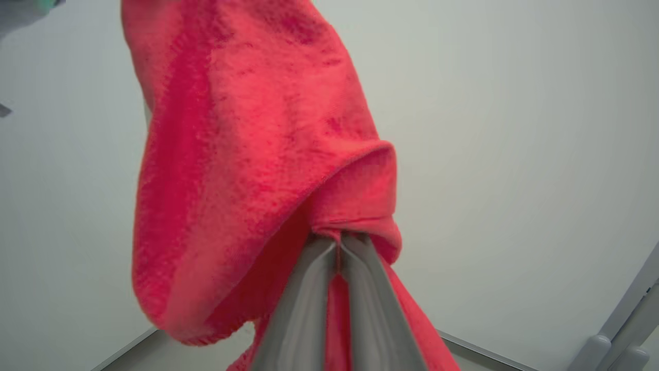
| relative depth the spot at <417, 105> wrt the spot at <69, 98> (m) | 0.162 |
